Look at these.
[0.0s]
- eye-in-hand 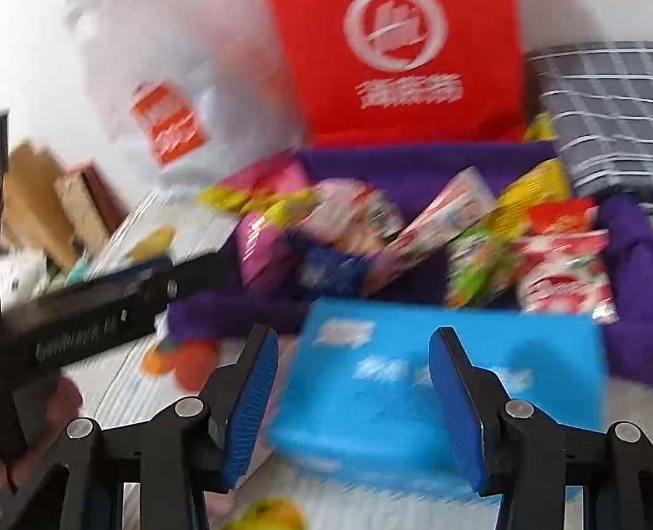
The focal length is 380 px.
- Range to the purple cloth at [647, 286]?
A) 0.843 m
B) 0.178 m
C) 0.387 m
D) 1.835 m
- B
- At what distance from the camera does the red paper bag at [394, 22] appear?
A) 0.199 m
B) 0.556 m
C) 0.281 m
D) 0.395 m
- C
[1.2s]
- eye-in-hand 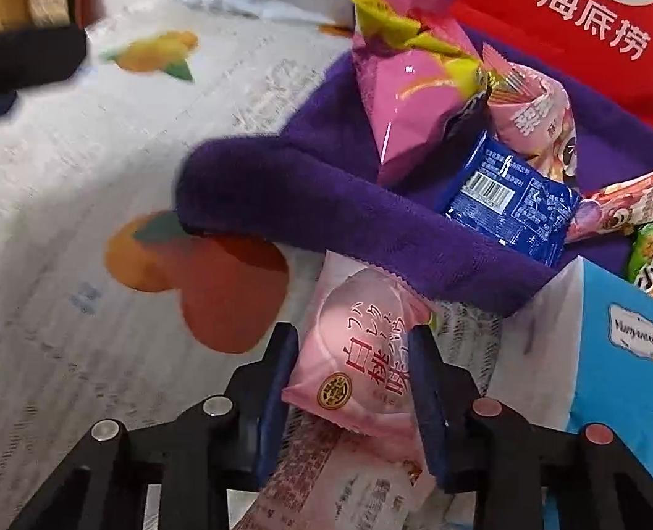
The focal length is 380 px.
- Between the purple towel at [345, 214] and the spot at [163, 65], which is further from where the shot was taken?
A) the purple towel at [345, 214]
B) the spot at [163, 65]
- B
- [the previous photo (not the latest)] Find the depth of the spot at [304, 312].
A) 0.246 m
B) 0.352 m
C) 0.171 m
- A
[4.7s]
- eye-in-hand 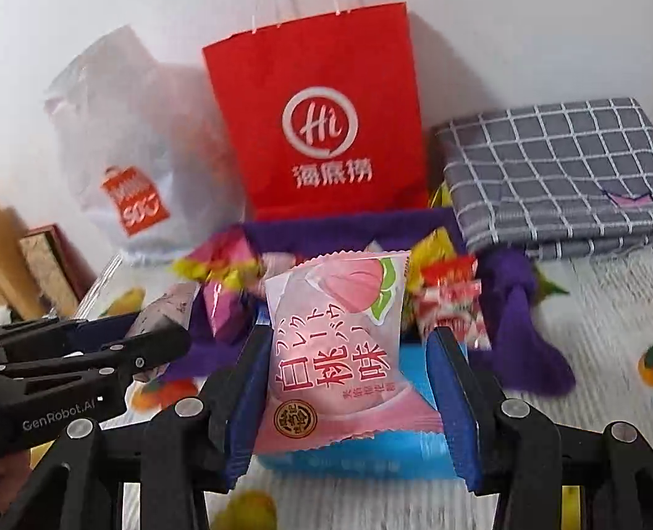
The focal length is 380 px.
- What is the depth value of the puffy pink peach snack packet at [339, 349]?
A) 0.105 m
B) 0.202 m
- A
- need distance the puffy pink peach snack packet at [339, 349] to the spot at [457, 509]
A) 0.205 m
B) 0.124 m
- A
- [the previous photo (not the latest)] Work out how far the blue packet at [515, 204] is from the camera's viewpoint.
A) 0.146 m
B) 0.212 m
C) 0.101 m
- A
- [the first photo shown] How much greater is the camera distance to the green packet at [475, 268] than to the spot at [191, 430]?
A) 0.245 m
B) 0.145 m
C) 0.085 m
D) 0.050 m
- B
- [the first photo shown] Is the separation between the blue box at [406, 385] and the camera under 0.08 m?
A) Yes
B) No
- B
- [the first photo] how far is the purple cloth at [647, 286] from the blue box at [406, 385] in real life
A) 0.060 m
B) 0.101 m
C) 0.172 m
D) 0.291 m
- C
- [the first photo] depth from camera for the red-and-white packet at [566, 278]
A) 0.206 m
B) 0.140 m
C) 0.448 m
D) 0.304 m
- A
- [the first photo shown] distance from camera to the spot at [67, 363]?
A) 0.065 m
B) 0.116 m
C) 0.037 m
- B
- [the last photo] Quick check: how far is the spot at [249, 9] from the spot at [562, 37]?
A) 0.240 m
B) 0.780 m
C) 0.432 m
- C
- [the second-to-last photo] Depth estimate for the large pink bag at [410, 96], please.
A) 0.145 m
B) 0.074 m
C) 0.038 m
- A
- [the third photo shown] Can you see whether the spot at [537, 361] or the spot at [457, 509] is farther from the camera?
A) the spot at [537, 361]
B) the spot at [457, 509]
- A
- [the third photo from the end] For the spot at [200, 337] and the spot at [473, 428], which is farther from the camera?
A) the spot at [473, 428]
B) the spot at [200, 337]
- B
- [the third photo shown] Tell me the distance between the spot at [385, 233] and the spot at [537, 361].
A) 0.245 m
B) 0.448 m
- A
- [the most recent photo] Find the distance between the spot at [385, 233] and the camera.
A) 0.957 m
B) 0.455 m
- B
